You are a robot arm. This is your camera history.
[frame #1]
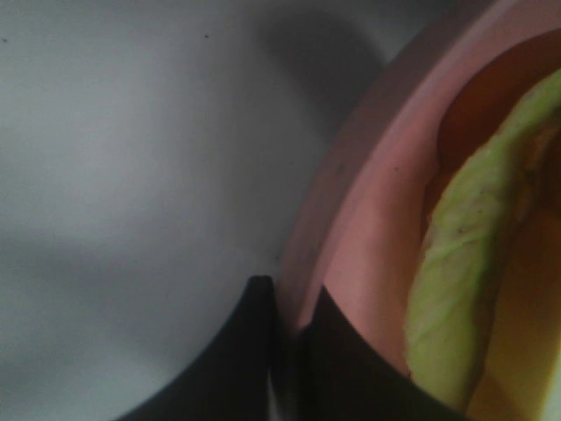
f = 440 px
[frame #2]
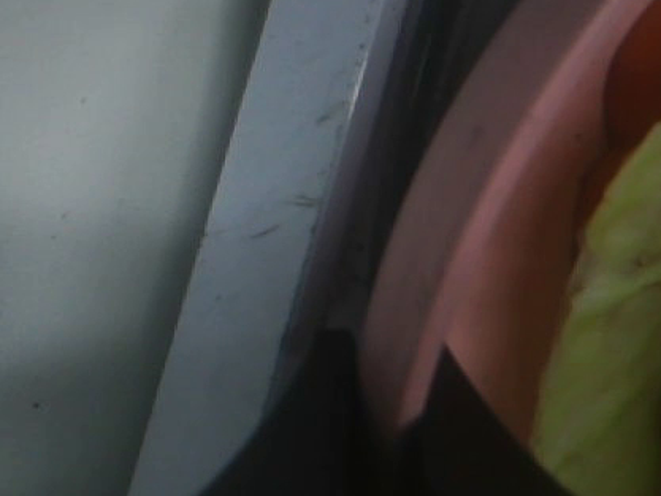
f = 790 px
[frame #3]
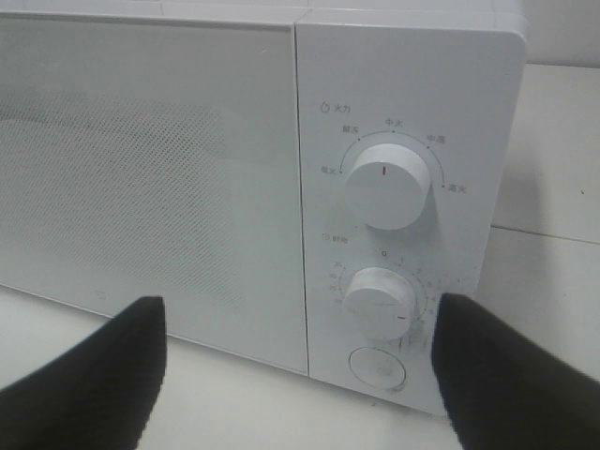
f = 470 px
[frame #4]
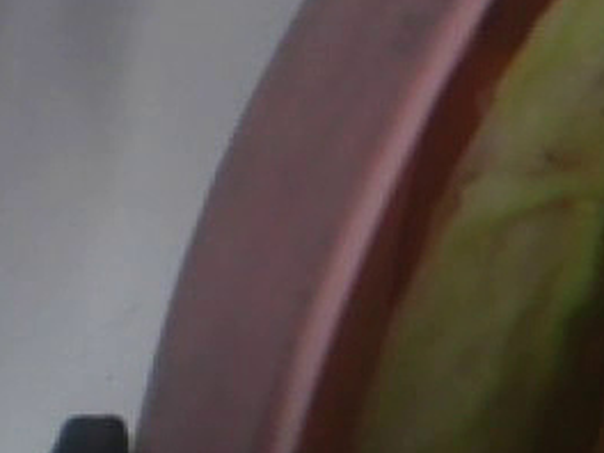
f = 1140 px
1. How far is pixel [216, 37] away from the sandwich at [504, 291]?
roughly 16.8 centimeters
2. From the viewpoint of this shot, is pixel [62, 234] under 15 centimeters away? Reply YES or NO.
NO
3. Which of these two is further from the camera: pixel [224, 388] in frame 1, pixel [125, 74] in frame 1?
pixel [125, 74] in frame 1
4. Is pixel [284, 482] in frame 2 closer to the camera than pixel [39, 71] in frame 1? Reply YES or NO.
YES
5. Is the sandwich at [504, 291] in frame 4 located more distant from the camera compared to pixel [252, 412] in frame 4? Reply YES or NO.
YES
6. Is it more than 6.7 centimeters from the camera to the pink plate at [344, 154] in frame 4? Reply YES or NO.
YES
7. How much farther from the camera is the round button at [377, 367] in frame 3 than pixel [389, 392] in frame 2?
20.4 centimeters
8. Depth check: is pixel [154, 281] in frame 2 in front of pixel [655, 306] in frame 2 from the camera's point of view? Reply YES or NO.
NO
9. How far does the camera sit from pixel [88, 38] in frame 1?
roughly 15.1 centimeters
